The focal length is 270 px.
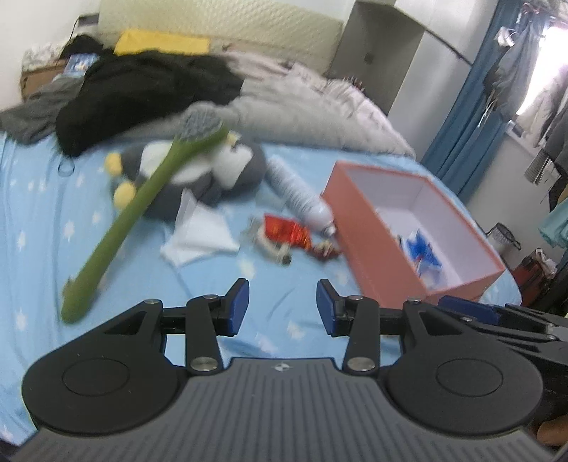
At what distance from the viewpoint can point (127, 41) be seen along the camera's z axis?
46.71 inches

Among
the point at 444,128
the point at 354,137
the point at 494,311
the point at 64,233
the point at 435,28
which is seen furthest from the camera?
the point at 444,128

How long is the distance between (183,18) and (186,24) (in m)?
0.05

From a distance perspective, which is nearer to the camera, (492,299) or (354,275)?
(354,275)

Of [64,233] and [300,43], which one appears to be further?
[300,43]

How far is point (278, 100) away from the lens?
81.5 cm

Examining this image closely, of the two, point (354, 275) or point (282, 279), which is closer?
point (282, 279)

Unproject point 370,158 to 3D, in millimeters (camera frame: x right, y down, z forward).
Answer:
(311, -230, 900)

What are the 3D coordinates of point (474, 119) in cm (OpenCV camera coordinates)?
(171.2, -92.4, 179.7)

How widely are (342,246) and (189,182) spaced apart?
312 millimetres

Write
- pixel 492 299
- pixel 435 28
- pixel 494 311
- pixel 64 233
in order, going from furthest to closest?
pixel 435 28 → pixel 492 299 → pixel 64 233 → pixel 494 311

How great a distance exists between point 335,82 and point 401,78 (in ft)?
2.56

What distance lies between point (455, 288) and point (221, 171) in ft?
1.49

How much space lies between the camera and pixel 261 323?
0.36 meters

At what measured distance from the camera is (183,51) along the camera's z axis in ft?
4.39

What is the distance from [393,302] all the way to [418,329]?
0.34 meters

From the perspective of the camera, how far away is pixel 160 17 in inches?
49.78

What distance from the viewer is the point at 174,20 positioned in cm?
131.6

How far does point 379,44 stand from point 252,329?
243.0cm

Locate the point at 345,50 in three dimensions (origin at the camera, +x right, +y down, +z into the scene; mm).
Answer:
(509, -1430, 1829)

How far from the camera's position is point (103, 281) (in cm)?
32.3

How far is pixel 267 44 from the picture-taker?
5.403 ft

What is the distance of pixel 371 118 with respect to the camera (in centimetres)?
117.0
